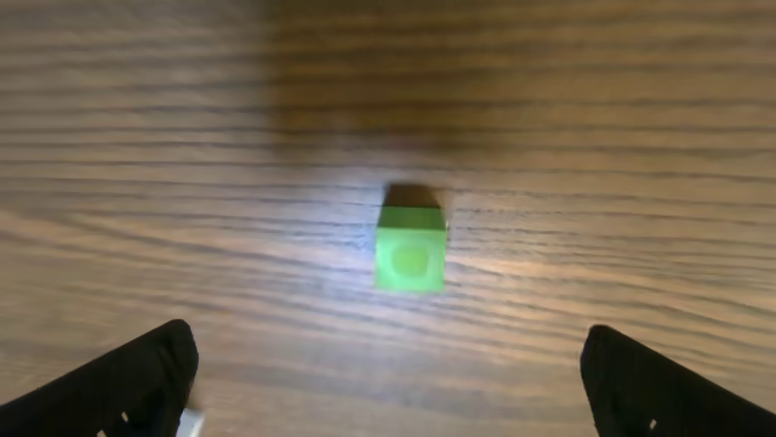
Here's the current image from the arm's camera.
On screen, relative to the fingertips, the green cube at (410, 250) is higher.
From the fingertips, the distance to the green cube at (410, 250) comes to 5.4 cm.
